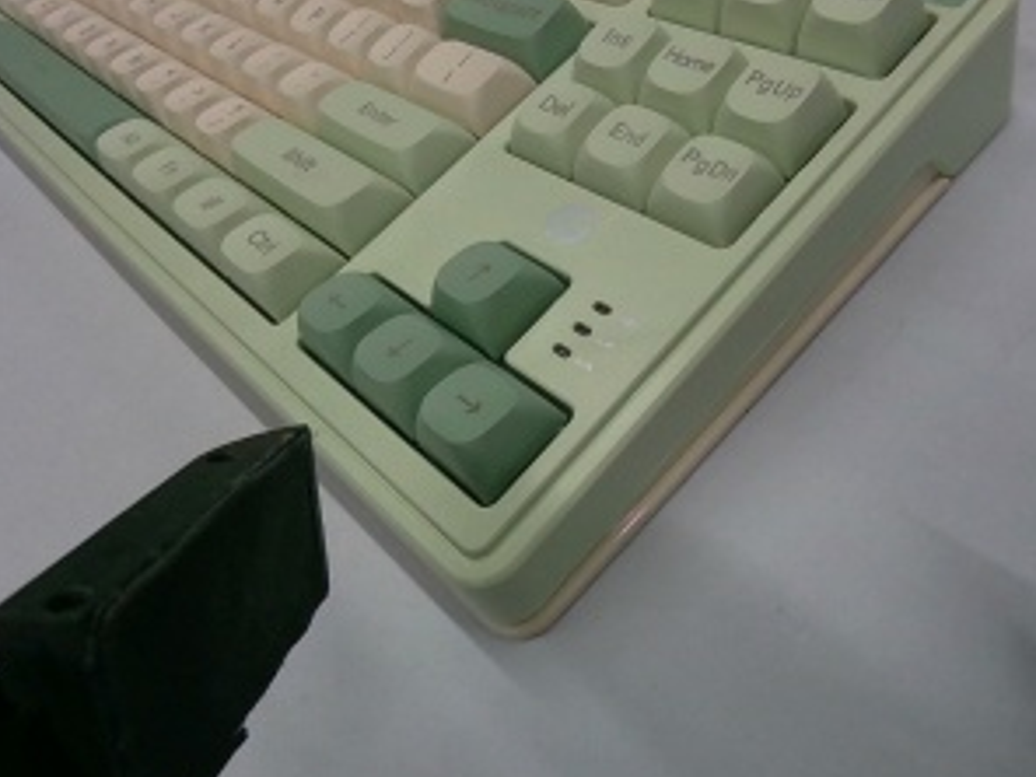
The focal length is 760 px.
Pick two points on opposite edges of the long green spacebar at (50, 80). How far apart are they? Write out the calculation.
Real span ≈ 1.8 cm
Endpoints: (31, 105), (68, 59)
Span in pixels = √((68 − 31)² + (105 − 59)²) = 59 px
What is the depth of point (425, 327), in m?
0.126
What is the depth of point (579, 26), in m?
0.166
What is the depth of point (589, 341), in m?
0.123
